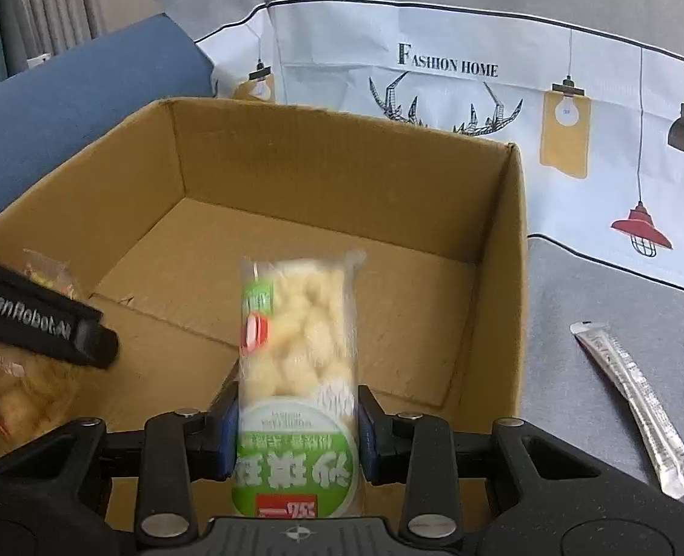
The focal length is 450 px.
[INFO] the spot at pixel 363,248 or the spot at pixel 316,492 nearer camera: The spot at pixel 316,492
[INFO] the spot at pixel 412,260 to the spot at pixel 284,382 depth separation: 21.0 centimeters
[INFO] the spot at pixel 113,204 range from camera: 30.0 centimeters
[INFO] the spot at pixel 312,362 range from camera: 12.3 centimeters
[INFO] the spot at pixel 422,142 distance from lens: 28.2 centimeters
[INFO] true distance the spot at pixel 312,362 to the spot at pixel 113,204: 24.9 centimeters
[INFO] real distance the spot at pixel 363,248 to the spot at pixel 412,260: 3.7 centimeters
